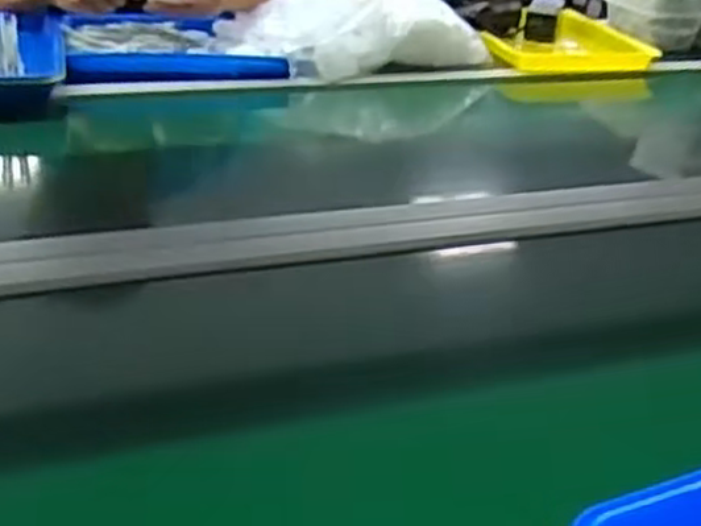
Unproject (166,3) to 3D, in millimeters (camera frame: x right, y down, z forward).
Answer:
(-237, -335, 1249)

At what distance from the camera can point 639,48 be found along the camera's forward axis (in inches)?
53.16

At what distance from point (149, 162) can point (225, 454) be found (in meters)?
0.82

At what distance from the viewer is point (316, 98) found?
4.014 ft

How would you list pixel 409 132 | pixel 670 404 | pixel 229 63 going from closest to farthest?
pixel 670 404
pixel 229 63
pixel 409 132

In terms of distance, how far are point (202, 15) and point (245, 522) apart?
2.366 feet

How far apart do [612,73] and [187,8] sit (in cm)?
59.1

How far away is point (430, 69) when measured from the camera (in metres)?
1.27

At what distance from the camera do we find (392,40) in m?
1.23

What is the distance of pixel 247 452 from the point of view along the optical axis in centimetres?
83.1

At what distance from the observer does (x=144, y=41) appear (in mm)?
1270

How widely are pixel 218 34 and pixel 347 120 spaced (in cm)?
21.6

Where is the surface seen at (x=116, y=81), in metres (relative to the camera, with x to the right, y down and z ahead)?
(-0.274, -0.213, 1.134)

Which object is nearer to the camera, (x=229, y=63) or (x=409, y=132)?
(x=229, y=63)

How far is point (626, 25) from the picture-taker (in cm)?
141.8

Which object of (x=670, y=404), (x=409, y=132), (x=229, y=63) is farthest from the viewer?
(x=409, y=132)

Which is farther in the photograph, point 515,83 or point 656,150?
point 656,150

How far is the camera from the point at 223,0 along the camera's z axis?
127.1 cm

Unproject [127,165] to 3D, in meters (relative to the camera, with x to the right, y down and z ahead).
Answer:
(-0.351, -0.154, 1.523)

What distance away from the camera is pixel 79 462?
29.46 inches

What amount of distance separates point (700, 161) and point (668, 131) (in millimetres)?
70

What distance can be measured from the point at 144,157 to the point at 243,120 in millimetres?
202

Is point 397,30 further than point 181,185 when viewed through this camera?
No
